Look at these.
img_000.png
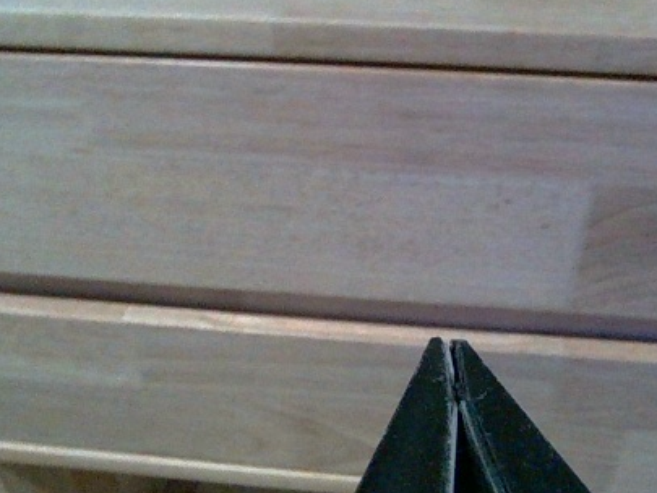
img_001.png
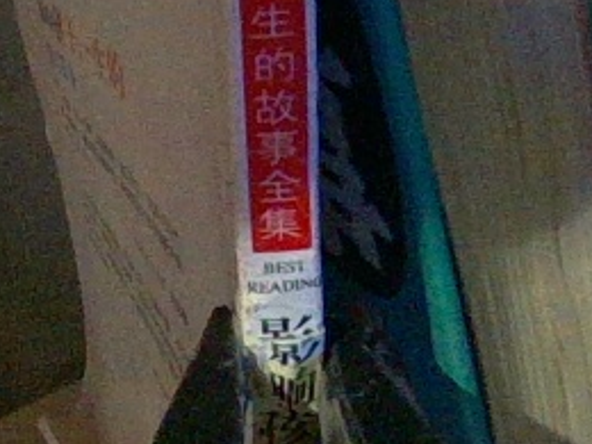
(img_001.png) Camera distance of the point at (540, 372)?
0.13 meters
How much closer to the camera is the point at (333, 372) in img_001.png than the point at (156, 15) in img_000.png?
0.19 meters
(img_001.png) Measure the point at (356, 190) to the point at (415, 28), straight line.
0.03 meters
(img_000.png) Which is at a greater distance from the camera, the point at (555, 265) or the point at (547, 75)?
the point at (555, 265)
